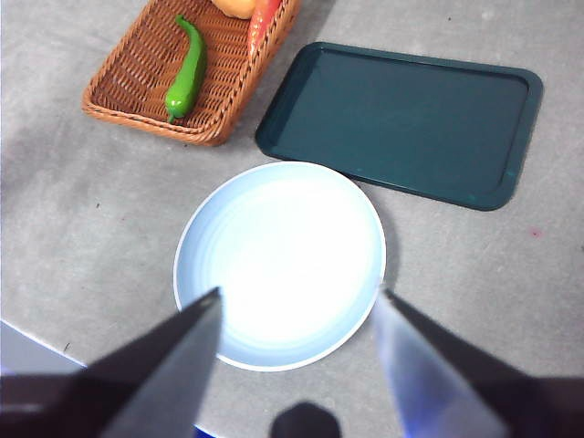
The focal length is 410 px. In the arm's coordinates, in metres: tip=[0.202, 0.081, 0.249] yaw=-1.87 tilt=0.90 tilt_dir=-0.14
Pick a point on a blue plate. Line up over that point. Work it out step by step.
Blue plate: pixel (283, 261)
Going straight down, the gripper lands at: (356, 400)
Gap right in the image ~ -0.061 m
Gap up in the image ~ 0.121 m
Image right, in the arm's axes = (cos(yaw), sin(yaw)) = (cos(-1.87), sin(-1.87)) = (-0.295, -0.956)
Image up, in the arm's axes = (-sin(yaw), cos(yaw)) = (0.956, -0.295)
Move = gap right * image right + gap up * image up = -0.061 * (-0.295, -0.956) + 0.121 * (0.956, -0.295) = (0.134, 0.023) m
Goal = tip + move = (0.202, 0.081) + (0.134, 0.023) = (0.336, 0.104) m
Length of the move = sqrt(0.134**2 + 0.023**2) = 0.136 m
Lined up already (within 0.02 m)? 0.136 >= 0.02, so no
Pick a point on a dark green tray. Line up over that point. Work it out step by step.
Dark green tray: pixel (401, 124)
Going straight down, the gripper lands at: (356, 400)
Gap right in the image ~ 0.064 m
Gap up in the image ~ 0.255 m
Image right, in the arm's axes = (cos(yaw), sin(yaw)) = (cos(-1.87), sin(-1.87)) = (-0.295, -0.956)
Image up, in the arm's axes = (-sin(yaw), cos(yaw)) = (0.956, -0.295)
Move = gap right * image right + gap up * image up = 0.064 * (-0.295, -0.956) + 0.255 * (0.956, -0.295) = (0.225, -0.136) m
Goal = tip + move = (0.202, 0.081) + (0.225, -0.136) = (0.427, -0.055) m
Length of the move = sqrt(0.225**2 + (-0.136)**2) = 0.263 m
Lined up already (within 0.02 m)? 0.263 >= 0.02, so no
